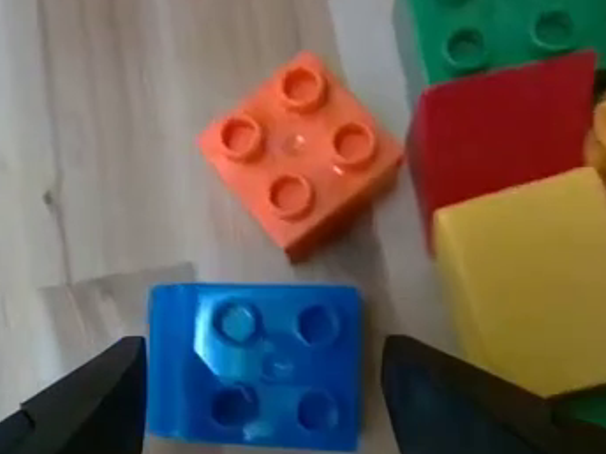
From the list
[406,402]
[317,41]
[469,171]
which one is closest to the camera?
[406,402]

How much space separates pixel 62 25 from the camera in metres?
0.152

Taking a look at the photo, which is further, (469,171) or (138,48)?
(138,48)

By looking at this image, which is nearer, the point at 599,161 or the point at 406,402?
the point at 406,402

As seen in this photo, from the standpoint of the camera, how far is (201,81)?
146 mm

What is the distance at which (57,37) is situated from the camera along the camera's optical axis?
0.495 ft

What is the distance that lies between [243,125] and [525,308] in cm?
6.5

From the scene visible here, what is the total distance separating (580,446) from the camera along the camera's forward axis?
0.068 meters

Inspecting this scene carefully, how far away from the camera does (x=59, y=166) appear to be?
0.143 meters

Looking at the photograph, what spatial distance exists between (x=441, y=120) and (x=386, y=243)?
3.2 cm

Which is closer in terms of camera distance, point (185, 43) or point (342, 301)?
point (342, 301)

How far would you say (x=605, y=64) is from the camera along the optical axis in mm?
120

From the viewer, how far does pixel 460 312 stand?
0.118 meters

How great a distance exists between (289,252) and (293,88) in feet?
0.113

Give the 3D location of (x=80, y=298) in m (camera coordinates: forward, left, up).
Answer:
(0.135, 0.056, -0.018)

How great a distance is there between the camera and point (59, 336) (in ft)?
0.437

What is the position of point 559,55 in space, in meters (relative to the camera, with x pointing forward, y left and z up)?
(0.121, -0.049, 0.033)

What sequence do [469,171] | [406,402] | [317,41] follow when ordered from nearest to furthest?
[406,402], [469,171], [317,41]

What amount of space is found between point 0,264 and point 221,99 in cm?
7.1

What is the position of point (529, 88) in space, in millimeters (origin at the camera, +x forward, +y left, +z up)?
(114, -41, 25)

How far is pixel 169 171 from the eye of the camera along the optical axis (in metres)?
0.141

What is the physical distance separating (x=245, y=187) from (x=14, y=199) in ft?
0.222

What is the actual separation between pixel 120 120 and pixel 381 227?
0.071 m
